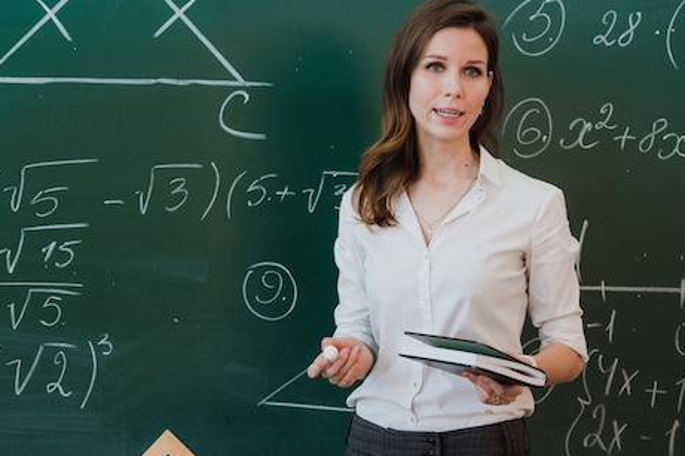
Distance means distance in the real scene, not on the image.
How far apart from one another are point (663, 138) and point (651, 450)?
0.80m

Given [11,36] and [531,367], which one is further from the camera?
[11,36]

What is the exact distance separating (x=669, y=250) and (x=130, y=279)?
1.37 m

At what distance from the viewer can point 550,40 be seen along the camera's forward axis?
242 cm

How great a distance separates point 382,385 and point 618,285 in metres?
1.01

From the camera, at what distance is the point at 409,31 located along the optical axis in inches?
66.1

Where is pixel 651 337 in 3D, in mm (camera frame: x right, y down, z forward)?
(787, 280, 2431)

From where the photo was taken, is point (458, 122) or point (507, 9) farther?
point (507, 9)

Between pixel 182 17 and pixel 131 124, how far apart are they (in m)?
0.30

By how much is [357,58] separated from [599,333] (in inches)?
36.7

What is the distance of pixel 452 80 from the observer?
165 cm

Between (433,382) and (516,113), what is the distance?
1.03m

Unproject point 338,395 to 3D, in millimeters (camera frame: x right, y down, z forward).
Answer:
(-12, 428, 2413)

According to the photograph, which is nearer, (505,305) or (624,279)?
(505,305)

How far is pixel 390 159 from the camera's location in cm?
174

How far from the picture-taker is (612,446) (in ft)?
7.97

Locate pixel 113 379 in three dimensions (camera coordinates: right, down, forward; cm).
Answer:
(-57, 38, 235)

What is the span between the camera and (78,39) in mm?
2332

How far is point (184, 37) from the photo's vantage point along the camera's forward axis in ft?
7.72

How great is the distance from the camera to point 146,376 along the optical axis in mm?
2355

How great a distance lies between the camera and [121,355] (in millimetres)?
2347
